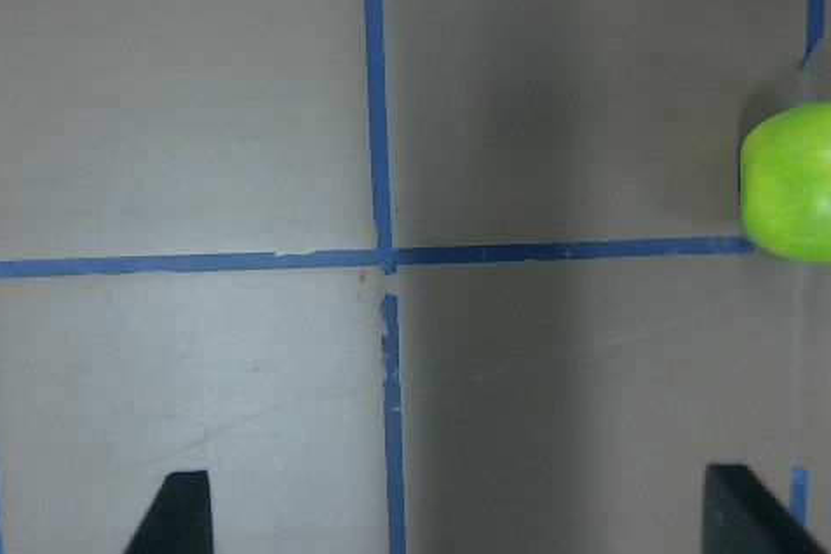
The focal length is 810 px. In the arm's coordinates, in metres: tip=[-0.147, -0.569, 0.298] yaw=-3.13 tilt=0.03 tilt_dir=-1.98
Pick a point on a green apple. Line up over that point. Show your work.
Green apple: at (821, 164)
Spot straight below the gripper: (409, 251)
Gap right in the picture ≈ 0.199 m
Gap up in the picture ≈ 0.048 m
Picture right, in the arm's axes = (cos(yaw), sin(yaw)) = (cos(-3.13), sin(-3.13)) = (-1.000, -0.012)
Picture up, in the arm's axes = (-sin(yaw), cos(yaw)) = (0.012, -1.000)
Move = gap right · picture right + gap up · picture up = 0.199 · (-1.000, -0.012) + 0.048 · (0.012, -1.000) = (-0.198, -0.050) m
Target = tip + move = (-0.147, -0.569) + (-0.198, -0.050) = (-0.345, -0.619) m
Distance to move = √((-0.198)² + (-0.050)²) = 0.204 m
Lined up to begin with (within 0.02 m)? 0.204 ≥ 0.02, so no
